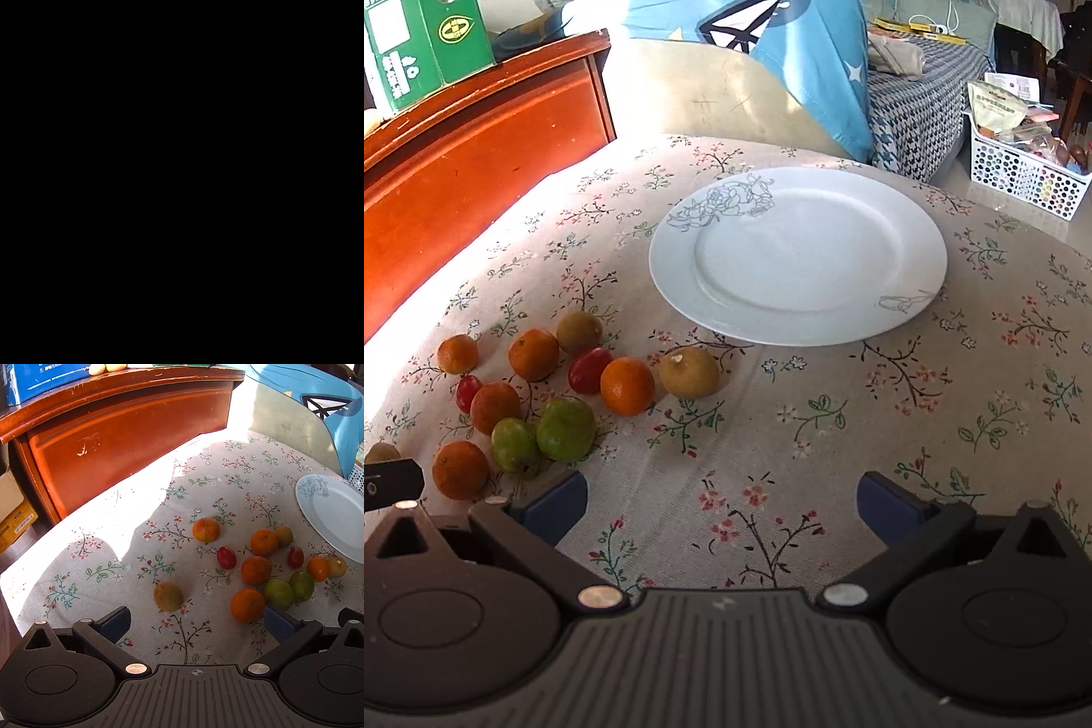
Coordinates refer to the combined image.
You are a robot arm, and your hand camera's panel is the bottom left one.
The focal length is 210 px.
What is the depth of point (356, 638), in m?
0.07
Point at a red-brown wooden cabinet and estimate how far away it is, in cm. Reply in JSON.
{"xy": [119, 431], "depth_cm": 25.1}
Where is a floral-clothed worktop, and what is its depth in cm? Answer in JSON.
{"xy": [147, 521], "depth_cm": 25.9}
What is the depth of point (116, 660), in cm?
6.4
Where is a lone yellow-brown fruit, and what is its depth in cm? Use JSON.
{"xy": [168, 596], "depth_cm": 19.1}
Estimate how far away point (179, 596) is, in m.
0.20
